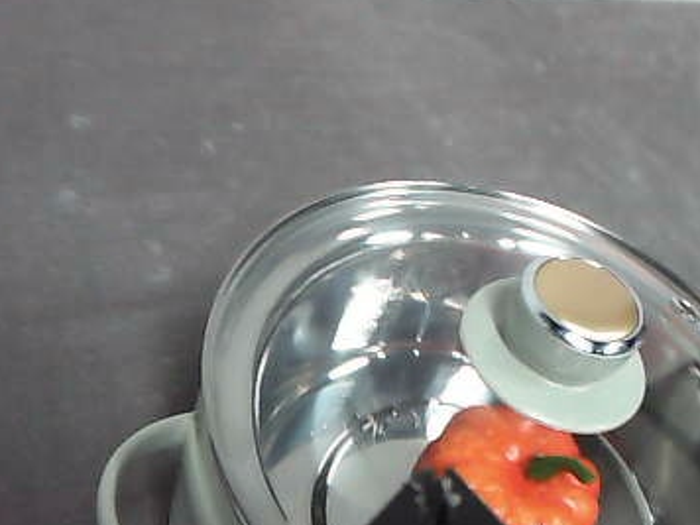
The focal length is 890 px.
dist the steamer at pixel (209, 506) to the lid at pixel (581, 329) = 0.13 m
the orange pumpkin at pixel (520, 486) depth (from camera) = 0.34 m
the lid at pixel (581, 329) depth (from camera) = 0.28 m
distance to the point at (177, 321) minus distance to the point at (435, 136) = -0.17 m
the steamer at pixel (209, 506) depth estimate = 0.29 m
